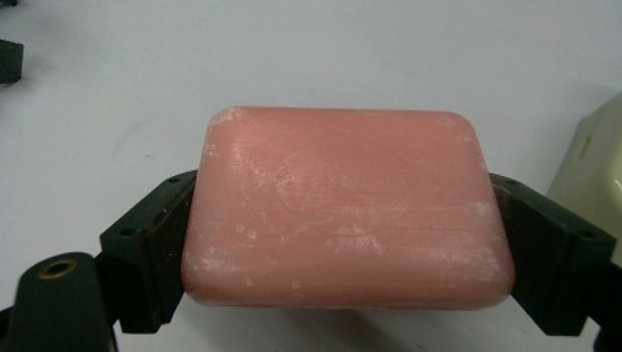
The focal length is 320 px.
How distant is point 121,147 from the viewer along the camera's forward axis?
0.504ft

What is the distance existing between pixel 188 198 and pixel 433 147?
63 mm

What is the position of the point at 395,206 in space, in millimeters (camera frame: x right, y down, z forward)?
(19, 7, 72)

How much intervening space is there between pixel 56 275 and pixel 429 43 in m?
0.187

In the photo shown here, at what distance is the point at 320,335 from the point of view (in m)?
0.112

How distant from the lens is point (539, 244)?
69mm

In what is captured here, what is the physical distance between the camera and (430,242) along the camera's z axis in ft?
0.225

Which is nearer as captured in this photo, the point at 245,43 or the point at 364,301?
the point at 364,301

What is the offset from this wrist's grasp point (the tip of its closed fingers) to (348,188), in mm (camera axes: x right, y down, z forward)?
(0, -4, -38)

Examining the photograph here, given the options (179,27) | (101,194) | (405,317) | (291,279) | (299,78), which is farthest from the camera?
(179,27)

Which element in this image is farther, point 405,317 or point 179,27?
point 179,27

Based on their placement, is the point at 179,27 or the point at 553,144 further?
the point at 179,27

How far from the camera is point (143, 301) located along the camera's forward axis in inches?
2.55

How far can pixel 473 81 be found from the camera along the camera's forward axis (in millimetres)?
162

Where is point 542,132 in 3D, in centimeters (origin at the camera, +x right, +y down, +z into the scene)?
(10.7, -2.0, 14.6)

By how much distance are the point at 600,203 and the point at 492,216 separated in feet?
0.194

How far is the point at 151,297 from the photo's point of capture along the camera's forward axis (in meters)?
0.066

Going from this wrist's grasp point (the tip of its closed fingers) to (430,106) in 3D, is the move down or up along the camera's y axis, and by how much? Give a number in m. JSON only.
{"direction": "up", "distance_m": 0.041}

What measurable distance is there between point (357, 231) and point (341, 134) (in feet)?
0.086

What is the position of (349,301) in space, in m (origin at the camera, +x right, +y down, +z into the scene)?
(0.008, 0.026, 0.066)

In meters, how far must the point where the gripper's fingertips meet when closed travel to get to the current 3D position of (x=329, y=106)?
0.062

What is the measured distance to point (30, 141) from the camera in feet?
0.516

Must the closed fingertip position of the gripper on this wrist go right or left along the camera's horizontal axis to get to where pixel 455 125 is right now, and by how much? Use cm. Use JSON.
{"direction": "right", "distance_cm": 3.0}

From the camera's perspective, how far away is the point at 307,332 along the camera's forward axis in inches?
4.45

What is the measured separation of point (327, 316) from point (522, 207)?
74mm

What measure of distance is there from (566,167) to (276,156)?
125 mm

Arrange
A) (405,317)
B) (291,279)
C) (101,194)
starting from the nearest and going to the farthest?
(291,279), (405,317), (101,194)
